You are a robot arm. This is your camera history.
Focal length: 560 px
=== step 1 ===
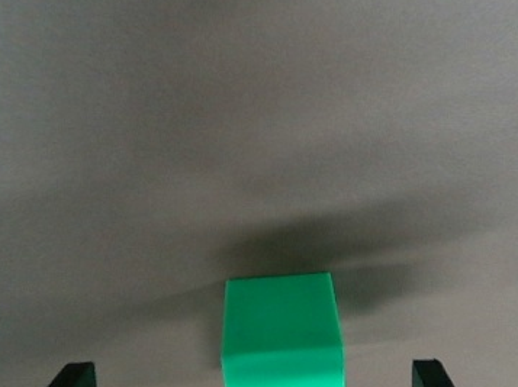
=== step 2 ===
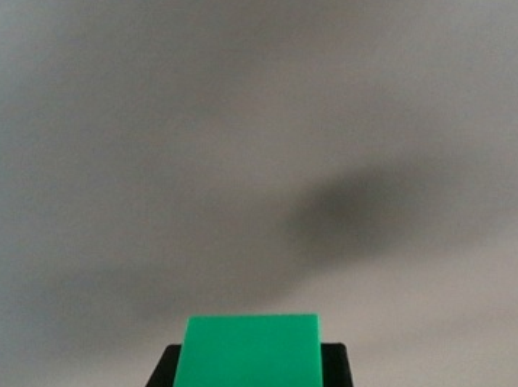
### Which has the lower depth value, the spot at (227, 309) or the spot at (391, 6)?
the spot at (391, 6)

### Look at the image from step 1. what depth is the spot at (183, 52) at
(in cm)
15.1 cm

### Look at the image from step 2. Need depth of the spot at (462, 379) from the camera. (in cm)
24.5 cm

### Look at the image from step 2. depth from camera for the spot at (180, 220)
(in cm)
18.8 cm

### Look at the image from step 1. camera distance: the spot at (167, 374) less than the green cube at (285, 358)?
no

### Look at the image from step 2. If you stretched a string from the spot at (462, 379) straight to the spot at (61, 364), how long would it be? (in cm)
17.2 cm

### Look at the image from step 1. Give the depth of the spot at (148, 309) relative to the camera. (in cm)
19.5 cm

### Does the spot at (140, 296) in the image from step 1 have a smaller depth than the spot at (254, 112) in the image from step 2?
no

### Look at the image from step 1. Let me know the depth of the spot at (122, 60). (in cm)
15.2 cm

